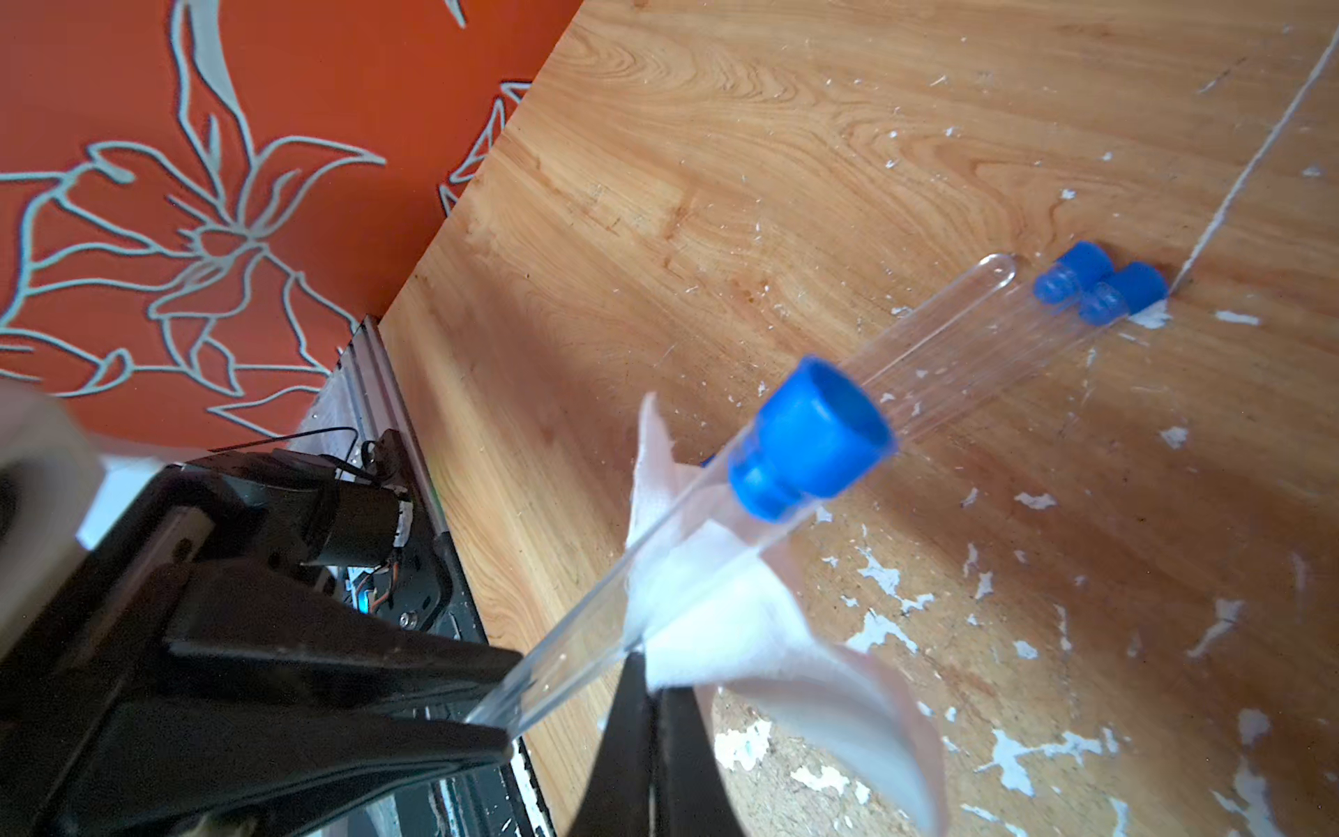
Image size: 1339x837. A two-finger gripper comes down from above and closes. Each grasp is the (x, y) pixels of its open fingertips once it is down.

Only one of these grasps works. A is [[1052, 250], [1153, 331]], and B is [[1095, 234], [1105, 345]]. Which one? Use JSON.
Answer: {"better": "A", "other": "slips"}

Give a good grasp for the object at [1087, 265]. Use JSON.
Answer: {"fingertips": [[1009, 232], [1178, 379]]}

